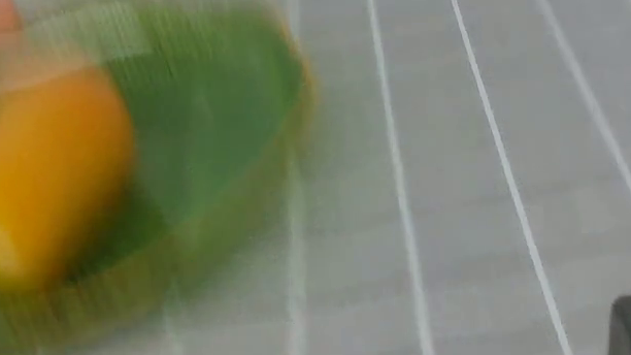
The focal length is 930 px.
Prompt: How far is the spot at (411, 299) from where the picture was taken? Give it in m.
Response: 0.372m

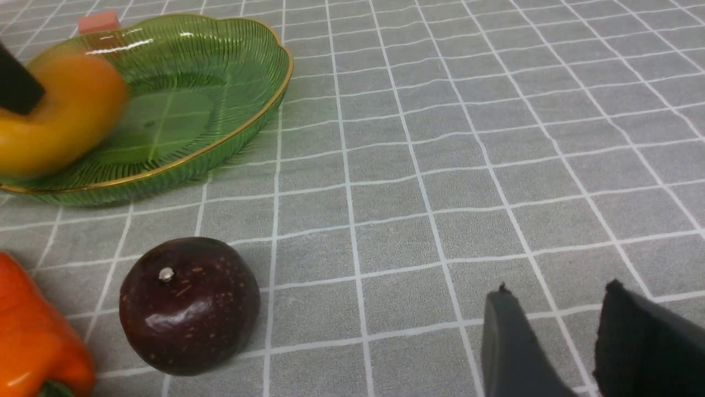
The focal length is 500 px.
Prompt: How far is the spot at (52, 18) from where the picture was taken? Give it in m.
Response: 0.593m

